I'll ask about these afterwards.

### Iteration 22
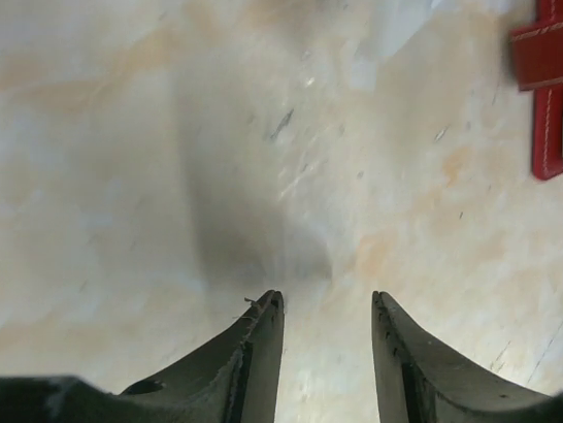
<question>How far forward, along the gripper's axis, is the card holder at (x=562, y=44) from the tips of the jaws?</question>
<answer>5.7 cm forward.</answer>

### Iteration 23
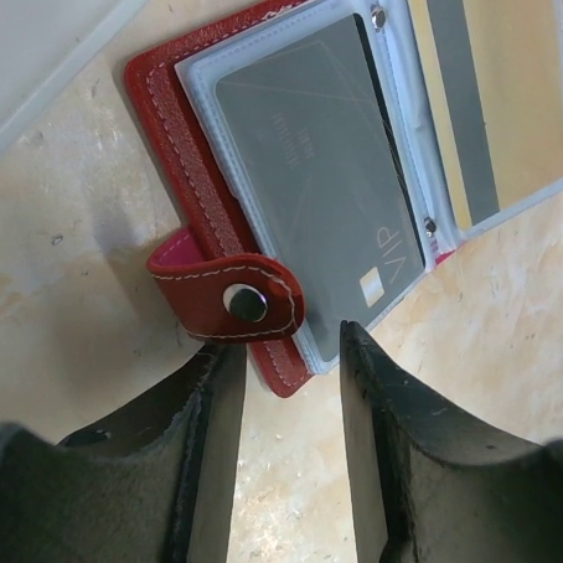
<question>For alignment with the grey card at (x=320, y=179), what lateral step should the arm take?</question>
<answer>0.8 cm right, approximately.</answer>
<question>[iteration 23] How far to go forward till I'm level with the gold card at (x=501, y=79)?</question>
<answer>8.7 cm forward.</answer>
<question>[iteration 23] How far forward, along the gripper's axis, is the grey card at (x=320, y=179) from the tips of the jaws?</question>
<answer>Roughly 3.1 cm.</answer>
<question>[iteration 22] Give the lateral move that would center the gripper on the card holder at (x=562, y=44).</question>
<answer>Around 7.5 cm right.</answer>
